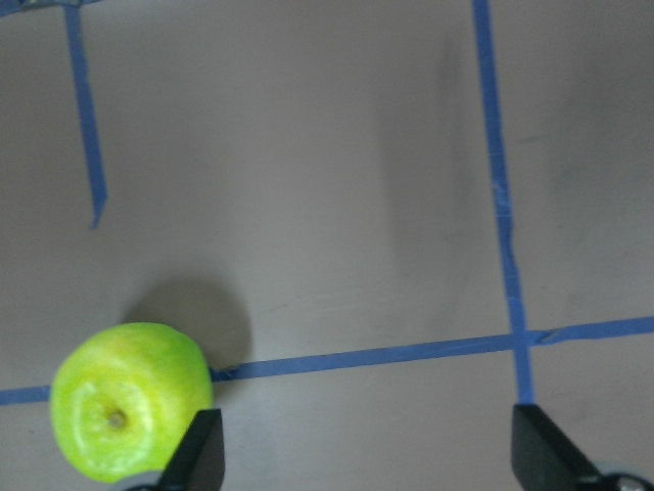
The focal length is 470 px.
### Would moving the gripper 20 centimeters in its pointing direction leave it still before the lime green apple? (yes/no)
No

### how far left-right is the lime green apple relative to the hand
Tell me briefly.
Just about 11.6 centimeters to the left.

